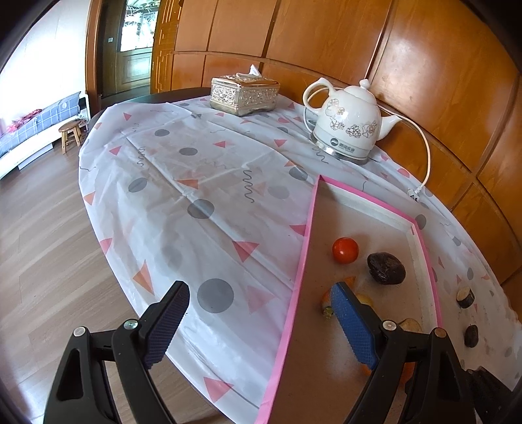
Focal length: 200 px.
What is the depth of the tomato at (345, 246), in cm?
20.7
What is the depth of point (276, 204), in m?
0.252
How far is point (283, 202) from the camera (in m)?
0.257
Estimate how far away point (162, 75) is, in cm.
148.8
